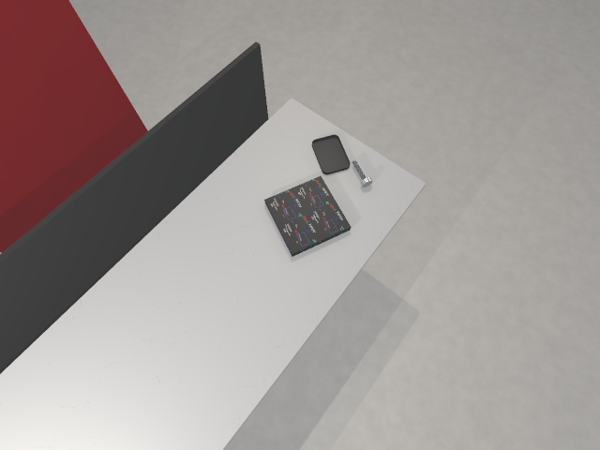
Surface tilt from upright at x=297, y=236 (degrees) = 90
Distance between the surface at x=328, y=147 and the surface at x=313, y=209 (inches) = 10.5
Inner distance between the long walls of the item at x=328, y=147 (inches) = 3.9
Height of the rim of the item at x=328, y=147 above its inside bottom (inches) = 0.5
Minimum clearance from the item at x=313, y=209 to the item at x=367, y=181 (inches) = 4.3
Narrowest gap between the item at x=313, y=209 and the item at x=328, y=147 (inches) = 1.1
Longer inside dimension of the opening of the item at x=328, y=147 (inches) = 5.6
